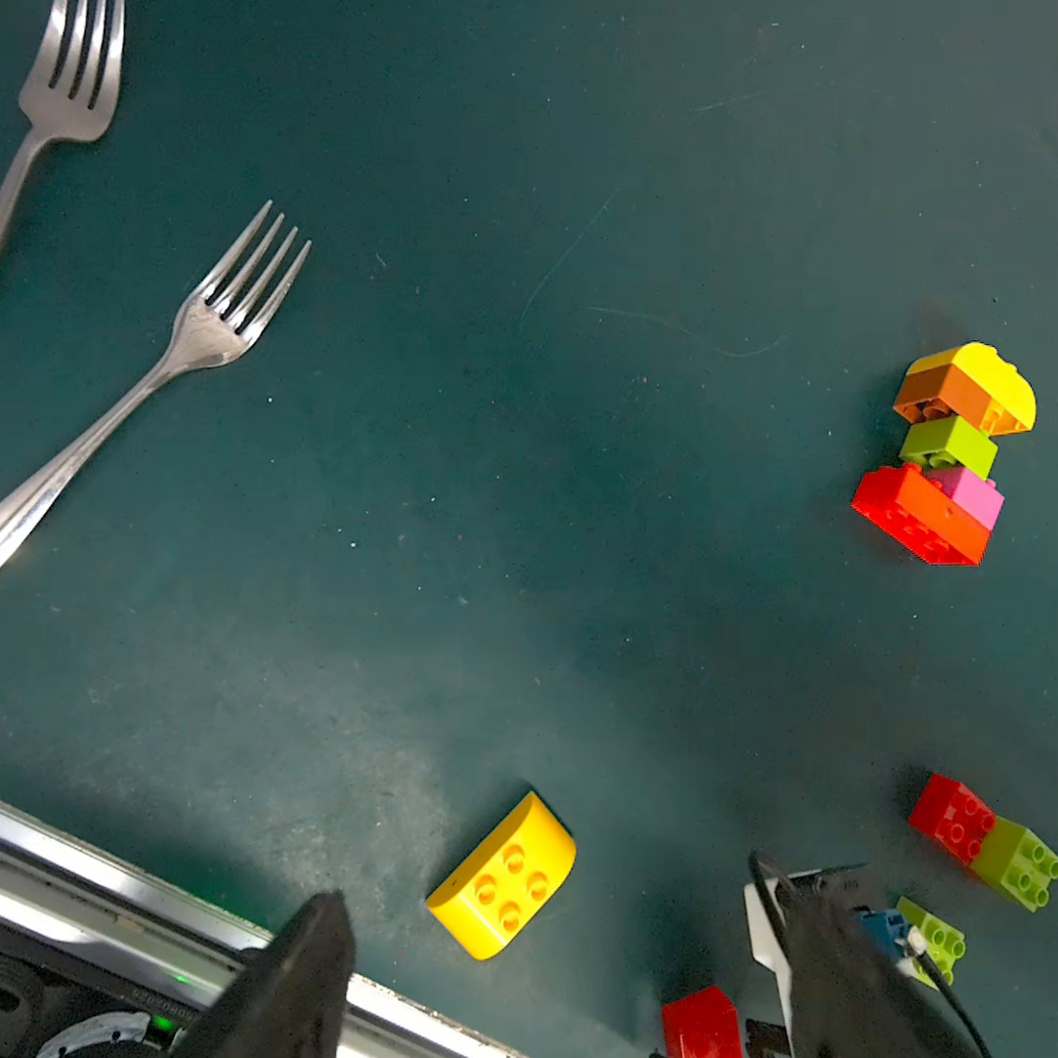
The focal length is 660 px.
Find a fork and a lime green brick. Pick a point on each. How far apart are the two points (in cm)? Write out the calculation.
Fork: pixel (225, 315), depth ≈ 25.6 cm
Lime green brick: pixel (1019, 865), depth ≈ 33.8 cm
Offset in the image plane ≈ 43.5 cm
Depth offset = 33.8 − 25.6 = 8.2 cm
Total distance = √(offset in the image plane² + depth offset²) = √(43.5² + 8.2²) = 44.3 cm
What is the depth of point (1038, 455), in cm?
38.8
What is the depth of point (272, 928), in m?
0.264
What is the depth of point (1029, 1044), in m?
0.391
